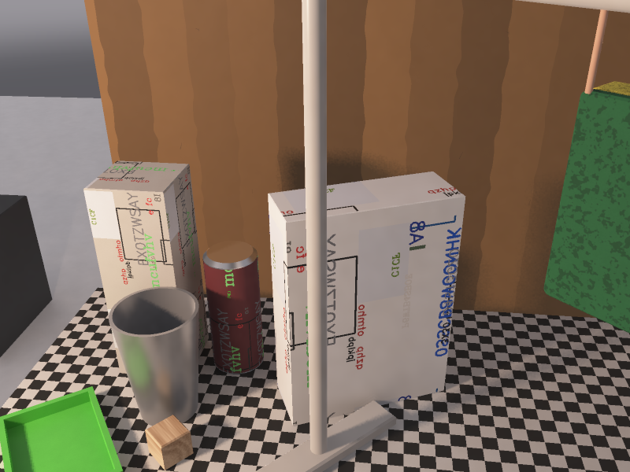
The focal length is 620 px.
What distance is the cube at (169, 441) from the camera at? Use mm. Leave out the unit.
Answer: 528
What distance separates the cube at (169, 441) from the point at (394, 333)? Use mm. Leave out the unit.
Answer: 217
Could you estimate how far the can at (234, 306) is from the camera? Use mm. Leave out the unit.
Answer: 601
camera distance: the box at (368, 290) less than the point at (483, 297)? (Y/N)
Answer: Y
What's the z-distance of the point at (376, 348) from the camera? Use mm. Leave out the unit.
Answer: 568
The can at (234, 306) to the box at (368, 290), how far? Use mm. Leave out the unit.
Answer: 143
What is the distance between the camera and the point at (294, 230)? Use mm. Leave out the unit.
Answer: 486
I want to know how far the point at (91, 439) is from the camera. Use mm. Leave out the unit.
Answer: 564
